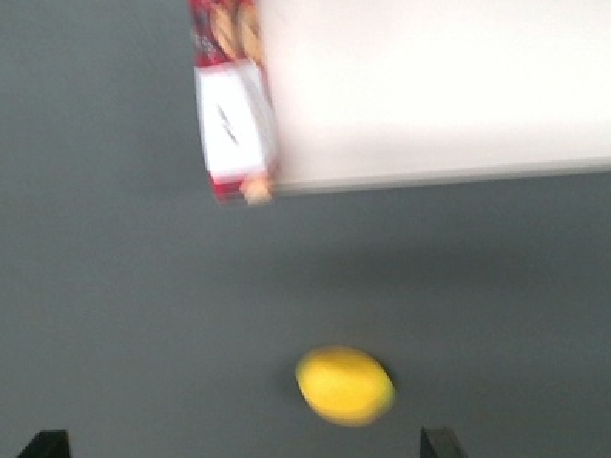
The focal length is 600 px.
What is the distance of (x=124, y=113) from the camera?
497 millimetres

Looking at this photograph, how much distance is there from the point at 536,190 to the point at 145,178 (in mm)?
328

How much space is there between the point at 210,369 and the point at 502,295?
27.7cm

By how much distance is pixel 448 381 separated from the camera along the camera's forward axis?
0.558 m

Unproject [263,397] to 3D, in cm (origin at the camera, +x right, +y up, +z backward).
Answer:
(-4.1, -16.3, -57.5)

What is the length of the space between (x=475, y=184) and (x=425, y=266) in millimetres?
82

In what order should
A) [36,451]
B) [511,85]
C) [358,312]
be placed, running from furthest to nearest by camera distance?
1. [358,312]
2. [511,85]
3. [36,451]

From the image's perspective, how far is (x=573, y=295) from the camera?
1.724 ft

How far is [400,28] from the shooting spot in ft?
1.527

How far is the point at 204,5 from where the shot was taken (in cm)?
41.3

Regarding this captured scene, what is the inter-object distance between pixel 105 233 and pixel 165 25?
0.188 m

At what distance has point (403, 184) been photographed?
1.651 feet

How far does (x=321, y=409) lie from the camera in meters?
0.549

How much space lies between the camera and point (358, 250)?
1.717ft

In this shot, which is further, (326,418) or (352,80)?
(326,418)

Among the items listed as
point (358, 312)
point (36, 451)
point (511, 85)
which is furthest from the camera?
point (358, 312)

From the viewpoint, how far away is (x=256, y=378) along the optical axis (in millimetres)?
568

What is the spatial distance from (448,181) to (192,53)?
0.233m

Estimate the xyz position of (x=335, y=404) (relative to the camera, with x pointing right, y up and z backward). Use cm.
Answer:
(2.7, -15.9, -53.8)

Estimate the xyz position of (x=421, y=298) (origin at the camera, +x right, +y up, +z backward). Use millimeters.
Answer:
(103, -62, -534)

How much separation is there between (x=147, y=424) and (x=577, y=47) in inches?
20.20

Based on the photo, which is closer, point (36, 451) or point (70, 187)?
point (36, 451)

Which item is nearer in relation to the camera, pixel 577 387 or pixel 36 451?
pixel 36 451
